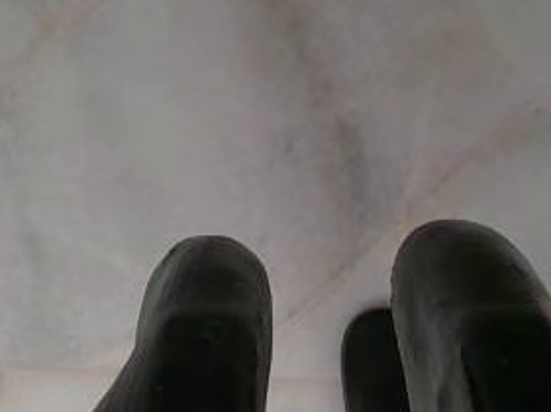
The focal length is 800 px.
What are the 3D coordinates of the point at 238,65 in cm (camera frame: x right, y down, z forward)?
(-3.1, -11.7, 67.3)

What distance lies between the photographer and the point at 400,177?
66.2 centimetres

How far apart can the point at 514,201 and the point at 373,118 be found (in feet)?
0.442

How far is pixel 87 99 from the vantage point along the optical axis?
26.78 inches

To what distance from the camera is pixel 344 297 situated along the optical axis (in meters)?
0.662

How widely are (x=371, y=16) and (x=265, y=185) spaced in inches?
6.52

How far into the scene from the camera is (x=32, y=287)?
0.680 metres

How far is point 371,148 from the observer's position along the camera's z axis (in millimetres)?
664

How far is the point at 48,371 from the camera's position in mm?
679

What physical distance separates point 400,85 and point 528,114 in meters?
0.108

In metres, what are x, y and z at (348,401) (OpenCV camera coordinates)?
(0.060, 0.160, 0.650)

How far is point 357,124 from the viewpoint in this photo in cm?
66.5

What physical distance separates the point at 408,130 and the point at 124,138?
0.782 ft

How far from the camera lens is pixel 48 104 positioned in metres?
0.682

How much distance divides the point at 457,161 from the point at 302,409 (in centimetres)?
24.2

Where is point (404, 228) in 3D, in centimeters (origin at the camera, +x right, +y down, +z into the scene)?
(10.7, 1.9, 65.9)

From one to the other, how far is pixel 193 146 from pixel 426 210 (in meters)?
0.202

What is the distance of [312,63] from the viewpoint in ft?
2.197
